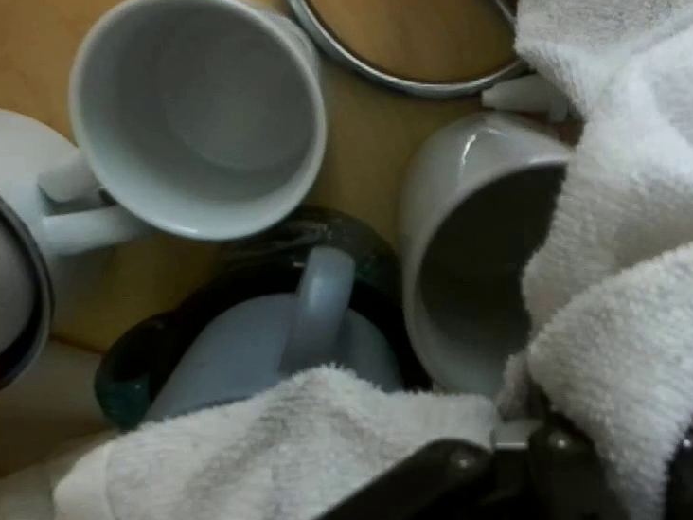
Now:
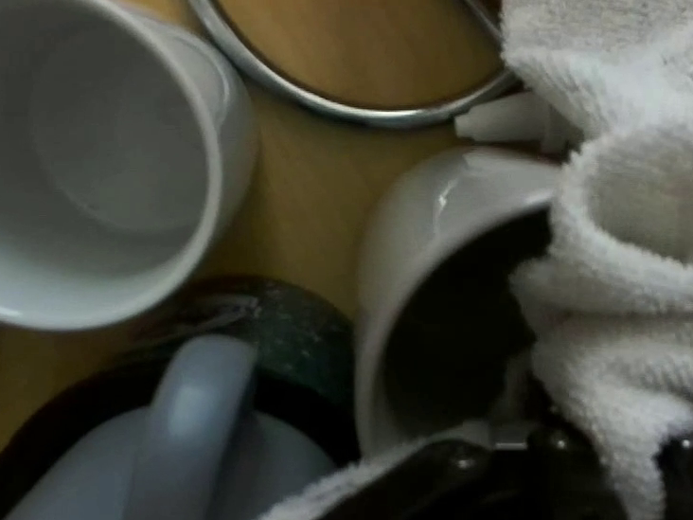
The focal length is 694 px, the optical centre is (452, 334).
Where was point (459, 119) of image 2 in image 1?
[485, 93]
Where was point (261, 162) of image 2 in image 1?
[329, 118]
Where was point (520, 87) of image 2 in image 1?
[530, 71]
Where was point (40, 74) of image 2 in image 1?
[168, 43]
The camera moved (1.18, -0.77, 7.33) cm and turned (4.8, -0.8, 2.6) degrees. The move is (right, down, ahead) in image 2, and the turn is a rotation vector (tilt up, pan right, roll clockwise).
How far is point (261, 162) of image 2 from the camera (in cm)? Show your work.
In image 1: (329, 118)
Lens distortion: small
Without the rotation = (329, 118) rotated by (-4.8, 0.8, -2.6) degrees = (333, 186)
Disparity in x = 333 - 261 = 72 px
Pixels from centre = 333 - 452 = -119 px
Depth = (focal length * move right - pixels from centre * move ahead) / disparity = (694 * 1.18 - (-119) * 7.33) / 72 = (818.92 - (-872.27)) / 72 = 1691.19 / 72 = 23.5 cm
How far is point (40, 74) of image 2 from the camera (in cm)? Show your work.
In image 1: (168, 43)
Lens distortion: small
Without the rotation = (168, 43) rotated by (-4.8, 0.8, -2.6) degrees = (176, 123)
Disparity in x = 176 - 40 = 136 px
Pixels from centre = 176 - 452 = -276 px
Depth = (focal length * move right - pixels from centre * move ahead) / disparity = (694 * 1.18 - (-276) * 7.33) / 136 = (818.92 - (-2023.08)) / 136 = 2842 / 136 = 20.9 cm
